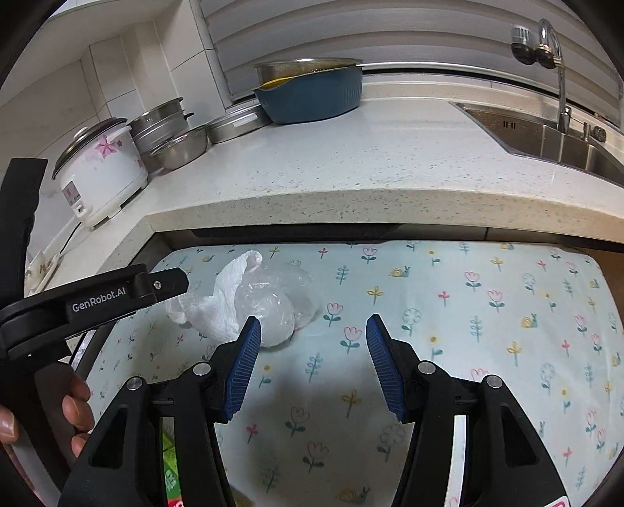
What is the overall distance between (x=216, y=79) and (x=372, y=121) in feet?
2.210

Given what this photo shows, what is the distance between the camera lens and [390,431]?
4.99 inches

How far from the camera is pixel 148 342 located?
0.237 metres

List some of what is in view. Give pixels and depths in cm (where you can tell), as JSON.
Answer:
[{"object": "plastic wrap", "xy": [273, 307], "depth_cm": 17.2}, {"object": "towel", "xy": [210, 307], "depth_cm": 18.1}, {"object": "sink", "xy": [561, 140]}]

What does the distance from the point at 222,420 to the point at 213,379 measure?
1.6 centimetres

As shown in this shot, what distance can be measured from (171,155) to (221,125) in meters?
0.157

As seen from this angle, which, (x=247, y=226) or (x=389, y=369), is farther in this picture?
(x=247, y=226)

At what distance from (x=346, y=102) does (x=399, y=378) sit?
56.3 cm

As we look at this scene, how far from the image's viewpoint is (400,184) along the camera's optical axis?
20.6 cm

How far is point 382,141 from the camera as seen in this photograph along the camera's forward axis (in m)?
0.298

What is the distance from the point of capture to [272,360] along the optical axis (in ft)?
0.625

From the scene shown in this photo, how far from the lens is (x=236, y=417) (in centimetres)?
15.7

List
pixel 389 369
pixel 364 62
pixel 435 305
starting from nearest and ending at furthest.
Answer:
pixel 389 369 < pixel 435 305 < pixel 364 62

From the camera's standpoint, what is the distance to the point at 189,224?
0.320 metres

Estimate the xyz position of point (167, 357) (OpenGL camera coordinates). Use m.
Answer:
(-0.159, -0.104, -0.214)

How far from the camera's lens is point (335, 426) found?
0.139m

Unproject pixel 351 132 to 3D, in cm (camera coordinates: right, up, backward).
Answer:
(6.3, 21.7, -35.9)

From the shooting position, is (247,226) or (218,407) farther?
(247,226)
